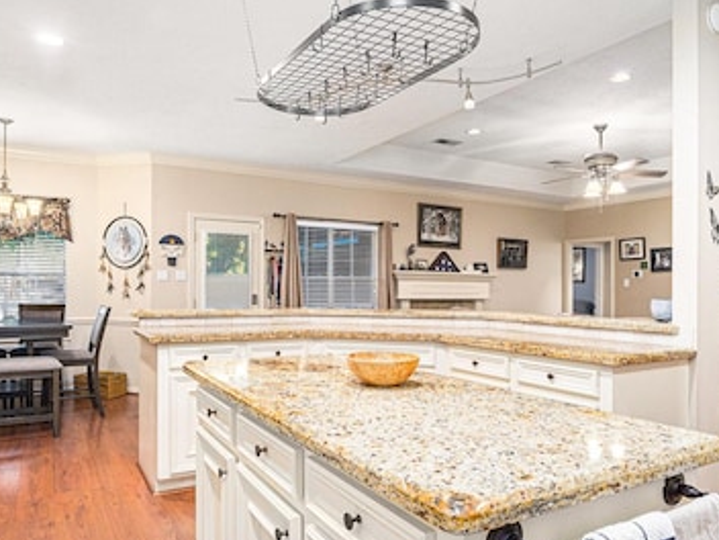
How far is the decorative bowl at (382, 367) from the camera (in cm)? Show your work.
Edge pixels: (347, 364), (419, 366)
Real size ≈ 22.2 cm
Apparent size = √((419 - 347)² + (366 - 364)²) = 72 px
Focal length ≈ 570 px
Distance = focal length · real size / apparent size = 570 · 22.2 / 72 = 175.8 cm
